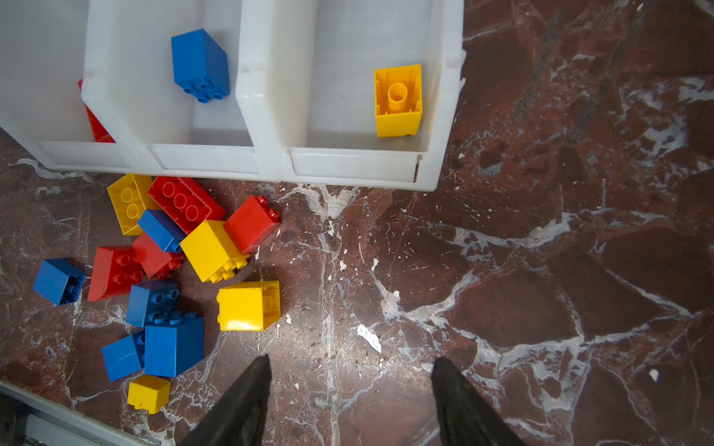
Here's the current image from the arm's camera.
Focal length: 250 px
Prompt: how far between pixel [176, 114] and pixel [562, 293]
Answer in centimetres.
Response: 35.1 centimetres

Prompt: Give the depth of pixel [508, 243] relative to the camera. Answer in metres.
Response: 0.203 metres

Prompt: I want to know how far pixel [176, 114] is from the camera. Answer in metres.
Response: 0.225 metres

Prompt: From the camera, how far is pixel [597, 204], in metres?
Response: 0.195 metres

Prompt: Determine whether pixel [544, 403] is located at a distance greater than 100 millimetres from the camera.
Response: Yes

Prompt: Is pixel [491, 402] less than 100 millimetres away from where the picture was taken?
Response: No

